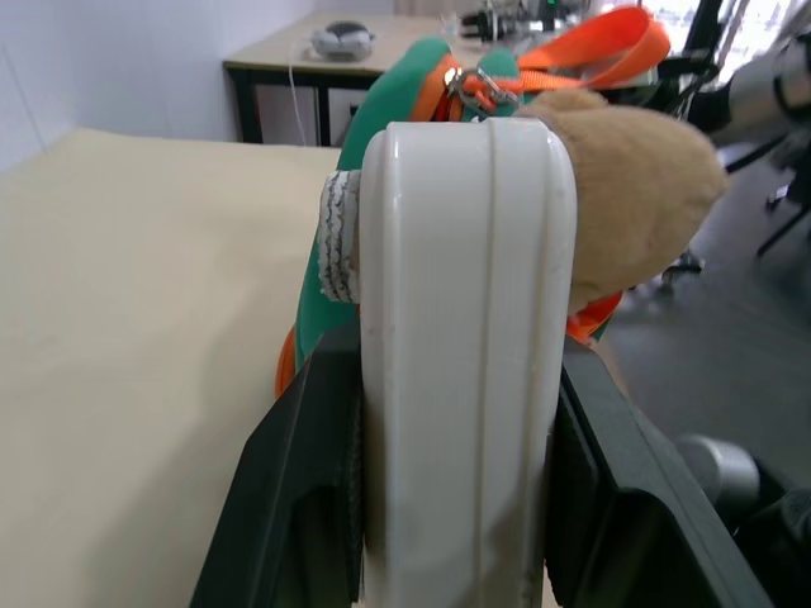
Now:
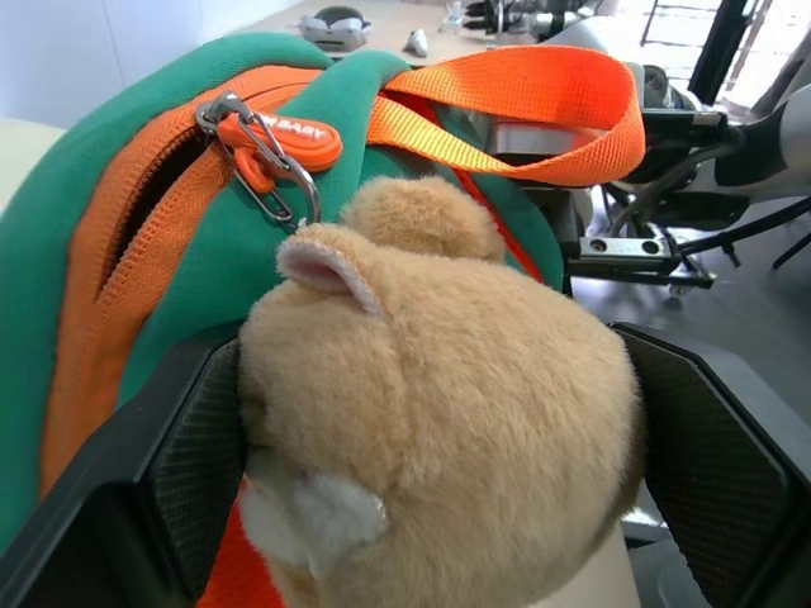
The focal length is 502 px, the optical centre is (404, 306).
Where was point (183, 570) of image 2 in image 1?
on the gripper
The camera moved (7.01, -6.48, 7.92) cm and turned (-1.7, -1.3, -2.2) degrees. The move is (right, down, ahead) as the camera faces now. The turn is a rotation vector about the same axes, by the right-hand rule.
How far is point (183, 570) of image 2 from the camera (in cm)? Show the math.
Same point in image 1: it moves with the camera, so can't triangulate
Depth by eye: about 6.3 cm
